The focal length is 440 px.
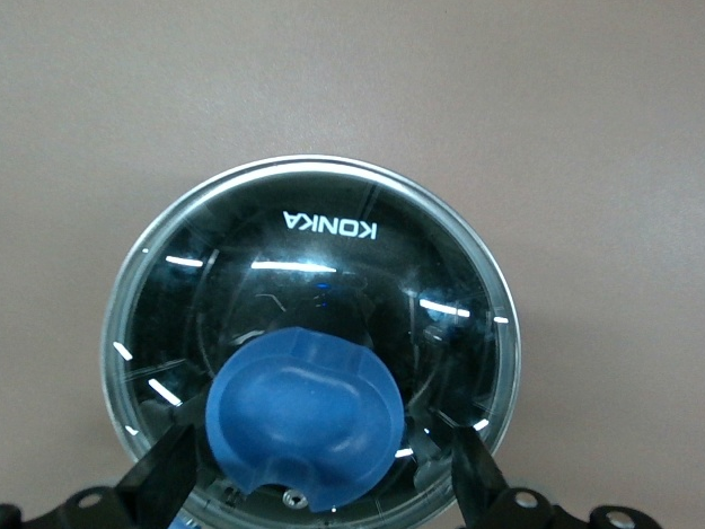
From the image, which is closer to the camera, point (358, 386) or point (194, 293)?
point (358, 386)

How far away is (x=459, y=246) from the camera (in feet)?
0.569

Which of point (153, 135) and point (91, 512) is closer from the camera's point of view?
point (91, 512)

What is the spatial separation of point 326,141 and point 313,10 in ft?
0.233

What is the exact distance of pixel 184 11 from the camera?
0.241 metres

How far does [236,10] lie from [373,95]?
89mm

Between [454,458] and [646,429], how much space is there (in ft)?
0.686

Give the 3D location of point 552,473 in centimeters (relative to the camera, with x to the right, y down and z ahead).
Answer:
(13.0, 13.6, 28.0)

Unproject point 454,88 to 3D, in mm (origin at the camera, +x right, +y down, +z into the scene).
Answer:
(58, -100, 248)

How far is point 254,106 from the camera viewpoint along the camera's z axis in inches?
9.77

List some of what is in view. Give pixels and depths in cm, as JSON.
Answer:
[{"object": "blue knob", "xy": [301, 429], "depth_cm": 12.7}]

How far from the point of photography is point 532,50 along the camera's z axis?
246 millimetres

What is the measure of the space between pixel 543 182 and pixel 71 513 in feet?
0.849

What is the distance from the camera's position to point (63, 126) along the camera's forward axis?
0.811ft

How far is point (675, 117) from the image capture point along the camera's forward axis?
0.252 m

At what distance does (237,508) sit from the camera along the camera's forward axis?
0.189 metres

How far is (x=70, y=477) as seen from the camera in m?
0.277

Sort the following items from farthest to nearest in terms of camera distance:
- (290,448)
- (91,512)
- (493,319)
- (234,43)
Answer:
(234,43) > (493,319) > (290,448) > (91,512)
